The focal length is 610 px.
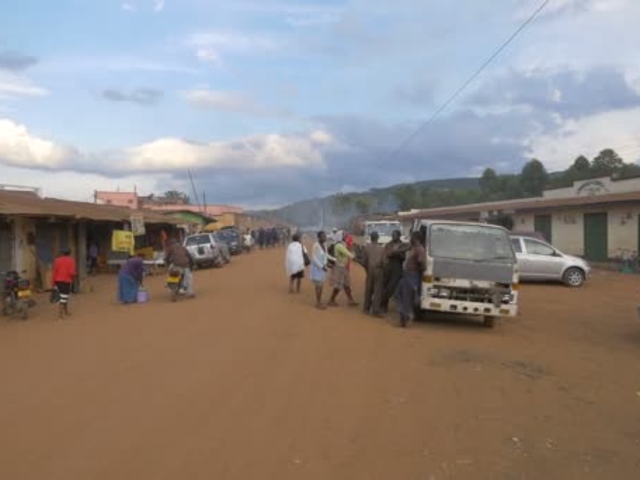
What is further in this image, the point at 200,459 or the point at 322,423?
the point at 322,423

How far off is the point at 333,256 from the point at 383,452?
357 inches

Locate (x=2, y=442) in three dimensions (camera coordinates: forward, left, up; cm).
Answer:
(490, 262, -167)

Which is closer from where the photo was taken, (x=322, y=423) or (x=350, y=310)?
(x=322, y=423)

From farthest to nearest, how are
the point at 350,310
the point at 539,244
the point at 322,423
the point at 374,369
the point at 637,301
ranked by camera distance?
the point at 539,244 > the point at 637,301 > the point at 350,310 > the point at 374,369 > the point at 322,423

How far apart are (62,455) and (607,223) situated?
27.6 meters

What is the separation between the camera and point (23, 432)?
16.9ft

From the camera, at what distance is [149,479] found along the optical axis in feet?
13.8

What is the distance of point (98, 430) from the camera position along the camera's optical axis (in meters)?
5.20

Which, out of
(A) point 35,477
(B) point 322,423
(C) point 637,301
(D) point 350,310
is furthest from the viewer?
(C) point 637,301

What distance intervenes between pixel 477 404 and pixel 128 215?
23.1m

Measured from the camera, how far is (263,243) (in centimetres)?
5507

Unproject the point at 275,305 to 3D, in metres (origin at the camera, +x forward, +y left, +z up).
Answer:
(14.00, 1.03, -1.51)

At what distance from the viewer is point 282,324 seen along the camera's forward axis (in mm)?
11092

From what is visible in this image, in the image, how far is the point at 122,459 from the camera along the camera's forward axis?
455 cm

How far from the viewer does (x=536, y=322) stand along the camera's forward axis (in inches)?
483

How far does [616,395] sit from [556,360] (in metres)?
1.80

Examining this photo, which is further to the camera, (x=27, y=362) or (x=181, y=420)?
(x=27, y=362)

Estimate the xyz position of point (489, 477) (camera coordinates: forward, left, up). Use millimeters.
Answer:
(4424, -1220, -1720)

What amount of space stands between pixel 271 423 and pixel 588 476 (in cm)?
259

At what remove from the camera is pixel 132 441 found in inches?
194

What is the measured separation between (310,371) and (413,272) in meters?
4.28

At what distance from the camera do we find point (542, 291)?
18.2 meters
